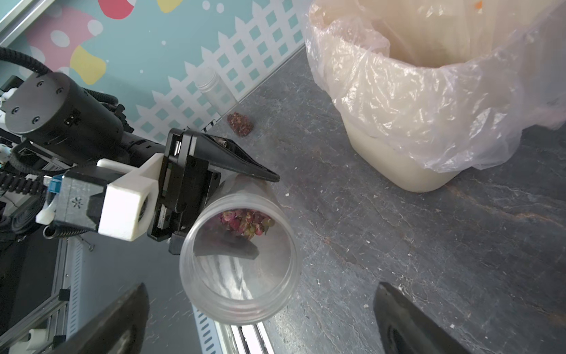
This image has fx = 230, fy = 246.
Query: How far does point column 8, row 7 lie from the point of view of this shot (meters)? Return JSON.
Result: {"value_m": 0.384}
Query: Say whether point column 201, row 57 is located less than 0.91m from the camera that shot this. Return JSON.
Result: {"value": true}
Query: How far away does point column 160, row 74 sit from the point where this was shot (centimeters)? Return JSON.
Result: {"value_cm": 59.6}
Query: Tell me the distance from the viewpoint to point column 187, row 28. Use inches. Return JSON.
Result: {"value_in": 22.2}
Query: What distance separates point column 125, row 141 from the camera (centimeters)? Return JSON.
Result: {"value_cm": 22.4}
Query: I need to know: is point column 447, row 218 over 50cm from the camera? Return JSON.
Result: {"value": false}
